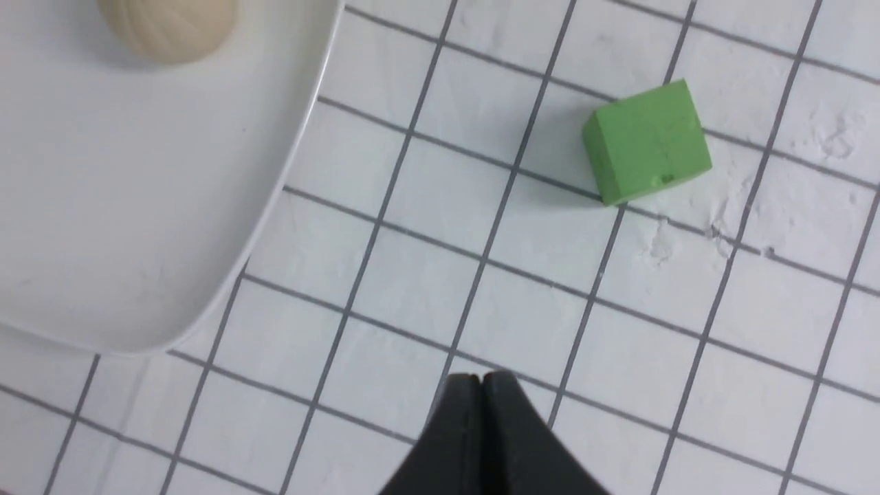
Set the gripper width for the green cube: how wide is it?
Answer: ~4 cm.
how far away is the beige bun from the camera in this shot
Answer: ~24 cm.
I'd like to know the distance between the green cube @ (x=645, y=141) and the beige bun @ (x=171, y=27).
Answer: ~18 cm.
